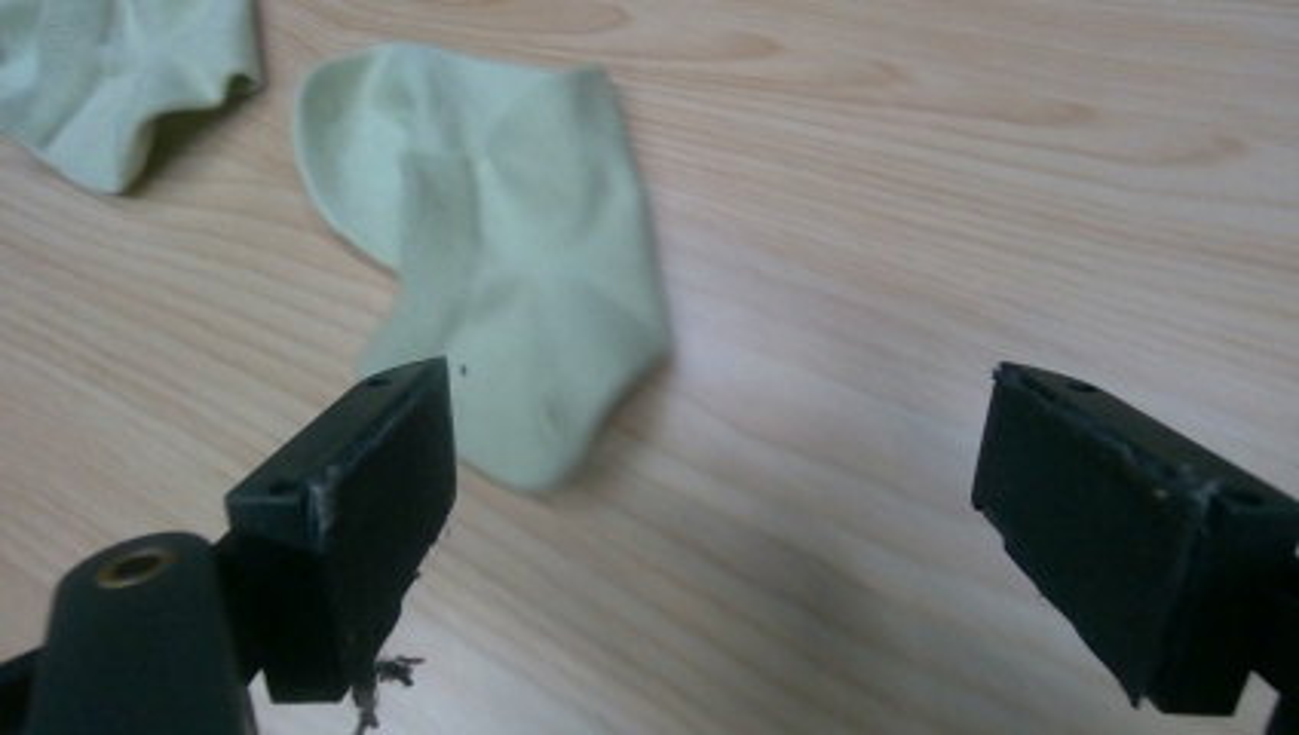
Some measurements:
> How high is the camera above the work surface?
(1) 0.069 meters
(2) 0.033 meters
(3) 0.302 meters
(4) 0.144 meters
4
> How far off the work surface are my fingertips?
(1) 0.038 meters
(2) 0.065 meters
1
